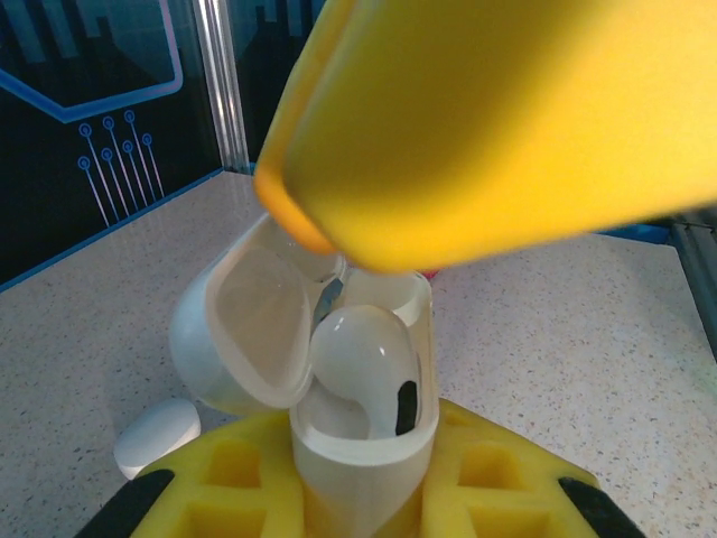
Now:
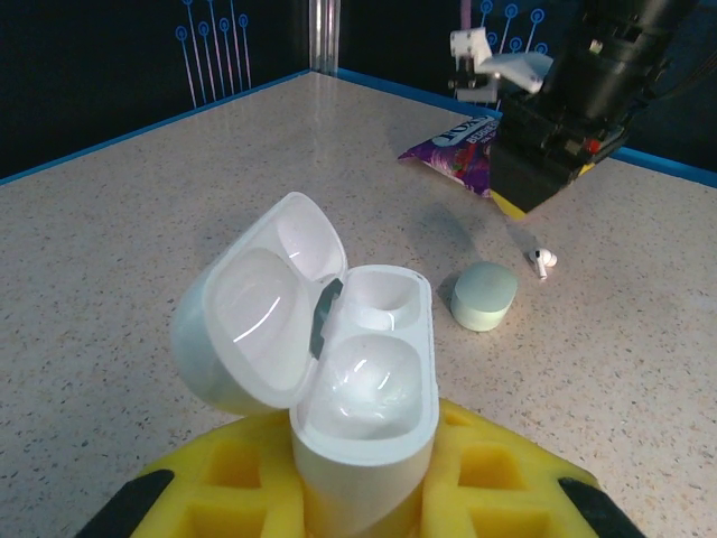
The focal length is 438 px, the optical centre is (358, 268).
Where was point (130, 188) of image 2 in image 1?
[37, 329]
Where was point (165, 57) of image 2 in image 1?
[69, 187]
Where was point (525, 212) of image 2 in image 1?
hidden
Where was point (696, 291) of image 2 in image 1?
[580, 341]
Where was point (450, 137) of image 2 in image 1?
hidden
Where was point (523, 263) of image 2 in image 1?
hidden
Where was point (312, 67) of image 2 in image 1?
[223, 166]
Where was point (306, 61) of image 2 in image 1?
[217, 161]
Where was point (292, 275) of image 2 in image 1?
moved
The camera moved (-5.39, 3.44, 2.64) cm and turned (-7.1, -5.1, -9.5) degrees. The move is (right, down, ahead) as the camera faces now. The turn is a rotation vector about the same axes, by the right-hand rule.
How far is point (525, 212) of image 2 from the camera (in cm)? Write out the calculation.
Match in image 1: hidden, so can't triangulate
Depth by eye ≈ 32.4 cm
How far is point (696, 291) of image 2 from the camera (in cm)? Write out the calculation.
Match in image 1: (580, 341)
Lens distortion: small
Without the rotation = (580, 341) rotated by (7.1, 5.1, 9.5) degrees = (615, 328)
Parallax in x = 615 - 696 = -81 px
Pixels from centre = 615 - 358 = 257 px
Depth = (focal length * move right - pixels from centre * move ahead) / parallax = (438 * (-5.39) - 257 * 2.64) / (-81) = (-2360.82 - 678.48) / (-81) = -3039.3 / (-81) = 37.5 cm
